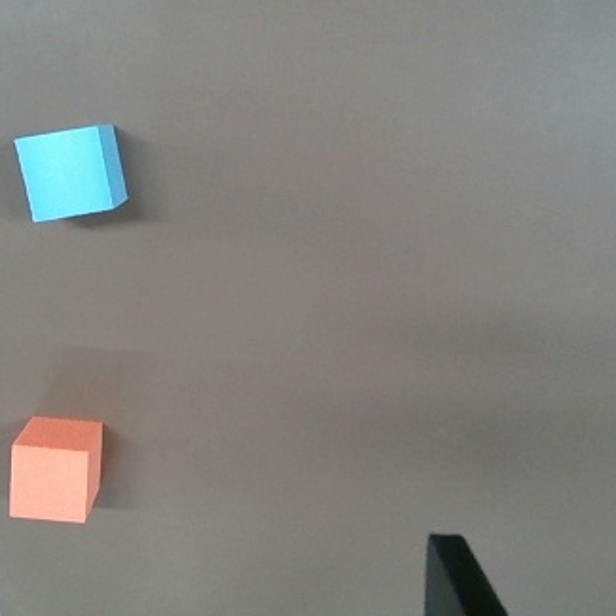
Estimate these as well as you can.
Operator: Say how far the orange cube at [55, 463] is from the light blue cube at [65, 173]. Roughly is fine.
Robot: Approximately 0.23 m.
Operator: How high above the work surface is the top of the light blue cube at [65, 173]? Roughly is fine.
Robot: Its top is 0.06 m up.
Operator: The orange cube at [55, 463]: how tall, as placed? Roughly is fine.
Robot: It stands 0.06 m high.
